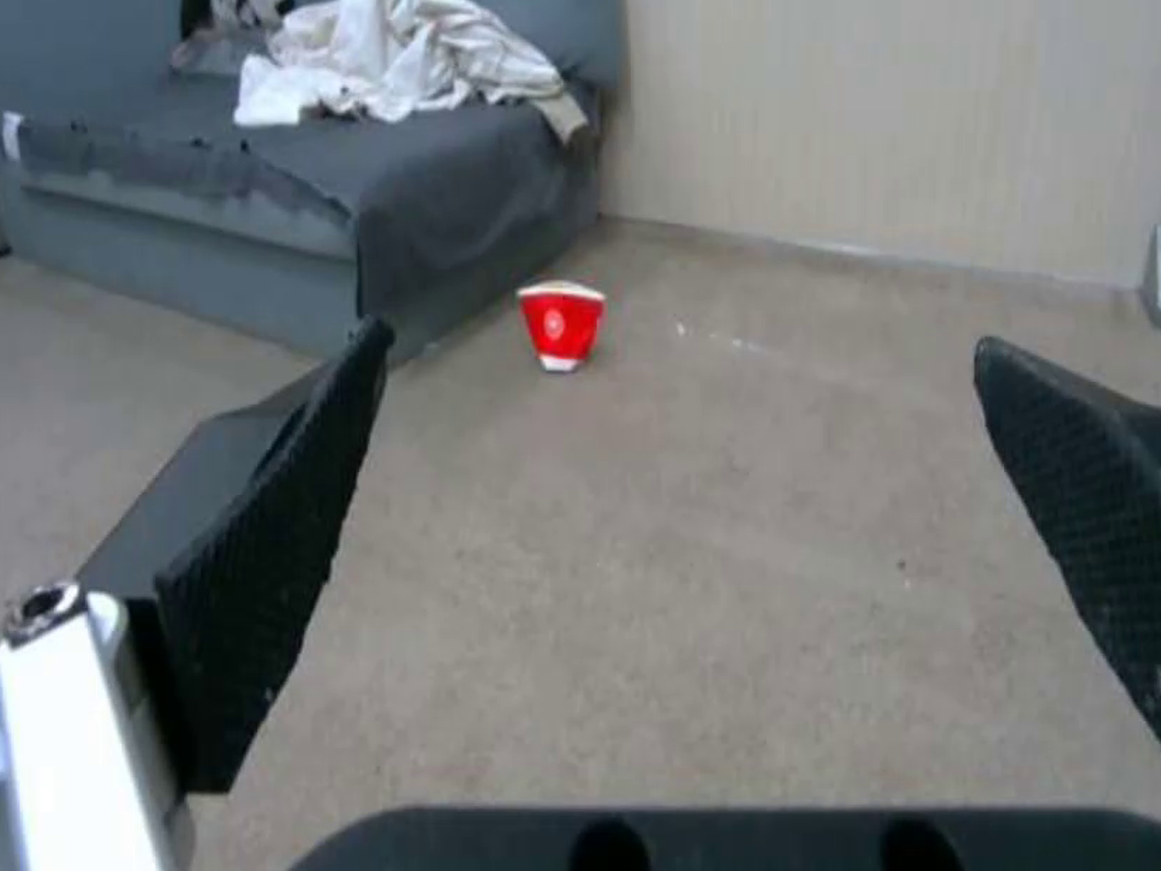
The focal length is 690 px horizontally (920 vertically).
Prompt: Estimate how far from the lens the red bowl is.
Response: Approx. 115.1 centimetres.

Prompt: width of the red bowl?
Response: Approx. 12.6 centimetres.

